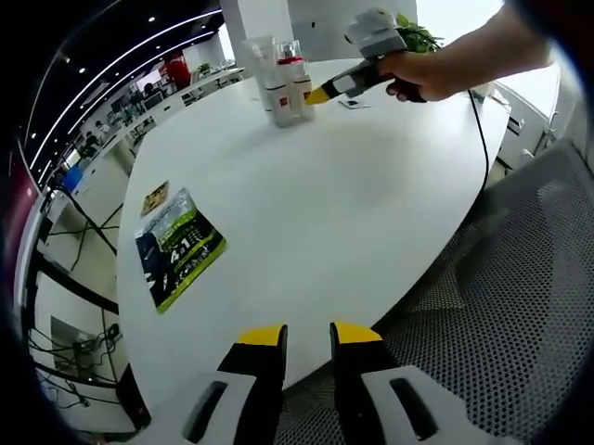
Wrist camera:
d(the surface at (254, 158), the green leaflet at (176, 245)): 16.5 cm
measured depth of the green leaflet at (176, 245): 20.0 cm
the surface at (388, 244) / the surface at (230, 225) distance: 16.4 cm
the surface at (388, 244) camera distance: 16.8 cm
